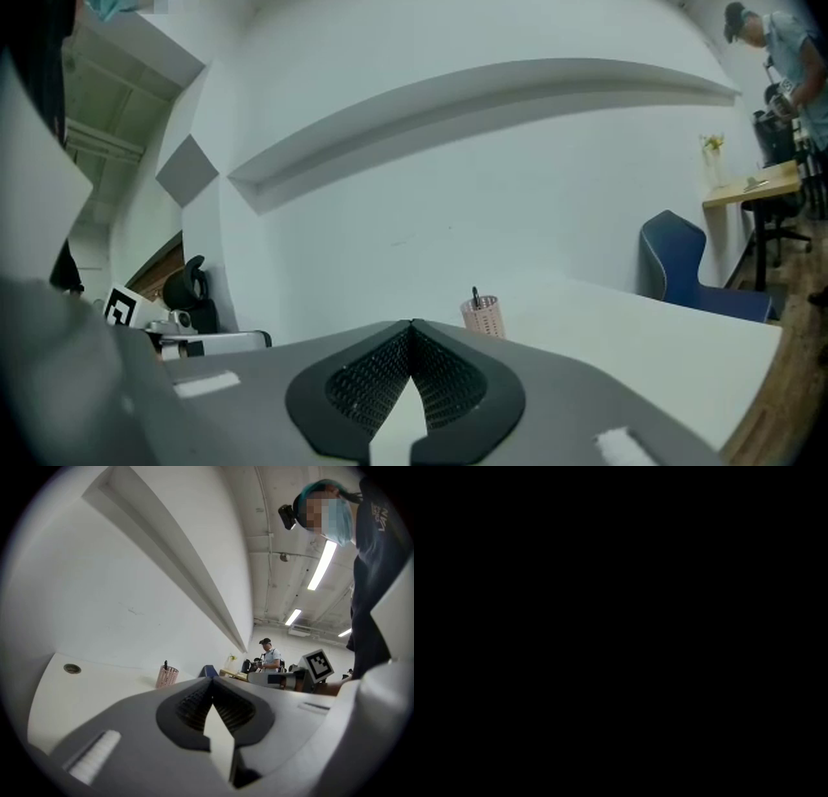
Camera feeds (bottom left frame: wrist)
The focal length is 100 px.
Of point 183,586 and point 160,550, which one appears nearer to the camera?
point 160,550

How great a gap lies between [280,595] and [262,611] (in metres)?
1.032

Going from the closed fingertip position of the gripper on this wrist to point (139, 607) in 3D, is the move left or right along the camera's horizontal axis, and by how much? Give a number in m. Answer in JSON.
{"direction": "left", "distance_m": 0.359}

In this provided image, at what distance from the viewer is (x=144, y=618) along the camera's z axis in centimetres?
46.9

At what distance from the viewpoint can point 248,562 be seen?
1.733 meters

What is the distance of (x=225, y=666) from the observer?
1988mm

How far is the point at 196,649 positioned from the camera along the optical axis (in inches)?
37.46

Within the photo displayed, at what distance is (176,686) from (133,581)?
531 mm

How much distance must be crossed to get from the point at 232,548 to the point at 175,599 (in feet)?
3.106

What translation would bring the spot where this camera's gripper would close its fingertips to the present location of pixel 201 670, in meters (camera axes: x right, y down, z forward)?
(-0.086, 0.424, 1.005)

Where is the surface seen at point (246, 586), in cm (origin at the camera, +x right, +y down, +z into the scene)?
(74.0, -86.2, 173.4)

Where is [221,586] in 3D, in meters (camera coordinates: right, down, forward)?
(0.127, -0.403, 0.825)

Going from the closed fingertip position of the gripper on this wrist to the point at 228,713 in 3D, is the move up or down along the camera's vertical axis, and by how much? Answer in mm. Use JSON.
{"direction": "down", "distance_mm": 28}

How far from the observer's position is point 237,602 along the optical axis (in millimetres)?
1340

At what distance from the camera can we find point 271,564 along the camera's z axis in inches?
71.75

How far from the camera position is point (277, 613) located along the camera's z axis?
3.473m

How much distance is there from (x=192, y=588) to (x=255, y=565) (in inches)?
82.80

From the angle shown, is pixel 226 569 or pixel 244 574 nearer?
pixel 226 569

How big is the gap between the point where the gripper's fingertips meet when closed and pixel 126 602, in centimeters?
50.5

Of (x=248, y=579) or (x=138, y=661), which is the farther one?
(x=248, y=579)

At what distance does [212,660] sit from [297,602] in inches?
139.69

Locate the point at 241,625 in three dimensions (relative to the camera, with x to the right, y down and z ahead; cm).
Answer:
(61.9, -10.2, 178.1)

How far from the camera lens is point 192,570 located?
634mm

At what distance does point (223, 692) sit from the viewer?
0.285 feet

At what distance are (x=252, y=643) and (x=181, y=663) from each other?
4517mm

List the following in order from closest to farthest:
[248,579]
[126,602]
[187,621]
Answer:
[126,602] → [187,621] → [248,579]

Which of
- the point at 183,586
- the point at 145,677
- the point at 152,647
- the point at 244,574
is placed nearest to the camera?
the point at 145,677
